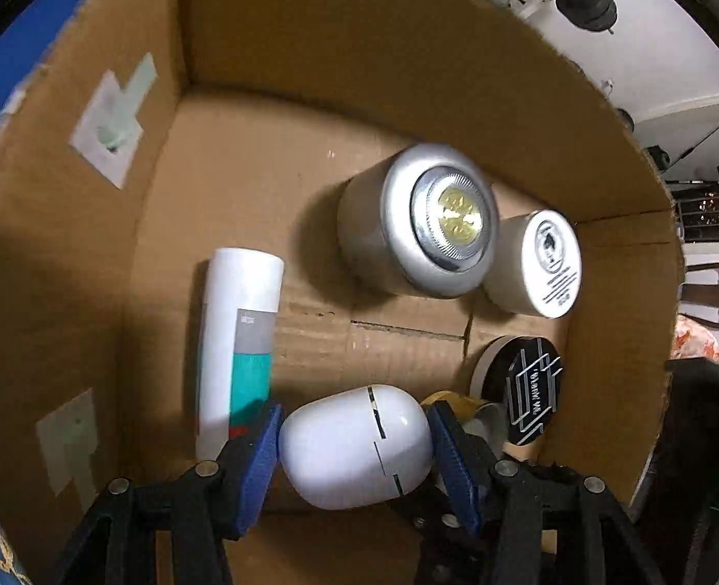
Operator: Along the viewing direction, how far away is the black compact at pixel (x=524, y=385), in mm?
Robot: 172
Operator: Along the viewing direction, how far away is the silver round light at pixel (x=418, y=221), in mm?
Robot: 123
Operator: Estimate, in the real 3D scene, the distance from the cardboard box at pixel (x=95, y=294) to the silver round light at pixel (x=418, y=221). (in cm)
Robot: 13.6
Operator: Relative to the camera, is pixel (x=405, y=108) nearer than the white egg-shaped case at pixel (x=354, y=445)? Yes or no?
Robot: No.
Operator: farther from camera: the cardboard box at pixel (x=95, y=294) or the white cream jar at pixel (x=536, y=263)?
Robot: white cream jar
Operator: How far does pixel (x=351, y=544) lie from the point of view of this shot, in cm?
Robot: 13.0
